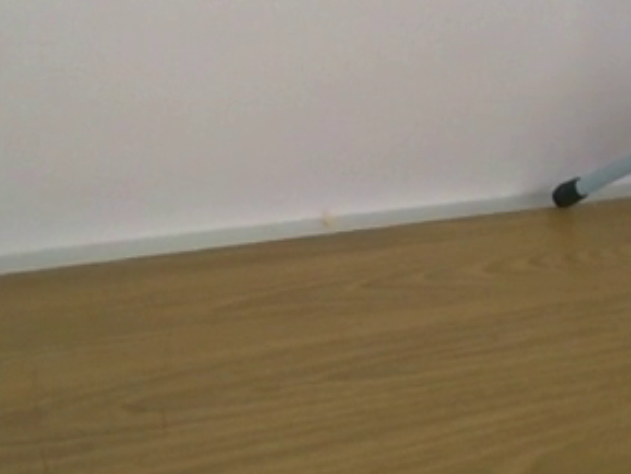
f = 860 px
Looking at this photo, what's the depth of the spot at pixel 311,359? No need to be exact.

52 cm

camera to the spot at pixel 223,271 distance pls
No need to be exact.

57 cm

Nearer to camera: the spot at pixel 590,86, or the spot at pixel 103,79?

The spot at pixel 103,79

From this vantage point, how far off is the spot at pixel 341,143? No need to be exact.

61 cm

Depth to the spot at pixel 306,405, please. No need to be exact.

49 cm

Estimate depth: the spot at pixel 529,405. No need to be exact.

51 cm

